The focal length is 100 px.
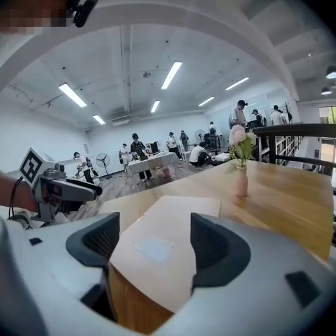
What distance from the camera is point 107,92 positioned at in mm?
2605

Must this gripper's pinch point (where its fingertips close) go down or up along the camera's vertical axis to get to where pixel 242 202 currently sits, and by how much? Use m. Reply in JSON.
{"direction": "down", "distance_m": 0.090}

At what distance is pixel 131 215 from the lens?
422mm

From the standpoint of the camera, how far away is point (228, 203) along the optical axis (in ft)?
1.22

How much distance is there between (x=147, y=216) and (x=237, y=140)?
0.45m

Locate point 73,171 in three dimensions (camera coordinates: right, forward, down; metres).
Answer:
(-3.715, 2.840, 0.147)

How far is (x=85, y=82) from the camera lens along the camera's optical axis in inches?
65.04

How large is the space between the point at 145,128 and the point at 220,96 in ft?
15.86

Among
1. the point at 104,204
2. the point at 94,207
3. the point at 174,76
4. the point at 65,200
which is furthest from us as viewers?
the point at 174,76

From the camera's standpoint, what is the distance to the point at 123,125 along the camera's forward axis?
16.277ft

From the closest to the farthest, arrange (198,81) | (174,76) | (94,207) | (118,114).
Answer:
(94,207), (174,76), (198,81), (118,114)

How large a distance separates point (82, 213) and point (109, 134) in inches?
179.25

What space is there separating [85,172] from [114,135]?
2.98m

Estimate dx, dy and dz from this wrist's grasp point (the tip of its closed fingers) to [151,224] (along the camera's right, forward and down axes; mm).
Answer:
(-27, 181, 133)

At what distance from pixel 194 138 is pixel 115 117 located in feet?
16.14

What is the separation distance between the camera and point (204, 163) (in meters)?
3.38

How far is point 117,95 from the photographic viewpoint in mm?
3050

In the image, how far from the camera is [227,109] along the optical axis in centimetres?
475.4

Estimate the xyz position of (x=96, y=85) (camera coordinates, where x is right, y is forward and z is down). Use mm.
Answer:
(-2125, 1990, -2616)

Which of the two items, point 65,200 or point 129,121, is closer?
point 65,200

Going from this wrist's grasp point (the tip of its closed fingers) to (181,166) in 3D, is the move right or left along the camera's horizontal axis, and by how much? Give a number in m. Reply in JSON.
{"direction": "right", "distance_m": 0.563}

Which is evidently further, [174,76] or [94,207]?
[174,76]

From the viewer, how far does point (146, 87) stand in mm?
3291

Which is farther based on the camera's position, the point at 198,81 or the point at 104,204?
the point at 198,81

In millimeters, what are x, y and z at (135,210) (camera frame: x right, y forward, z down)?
(-160, 458, 217)

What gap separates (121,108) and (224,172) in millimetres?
5350

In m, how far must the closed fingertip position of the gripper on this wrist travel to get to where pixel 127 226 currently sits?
0.34
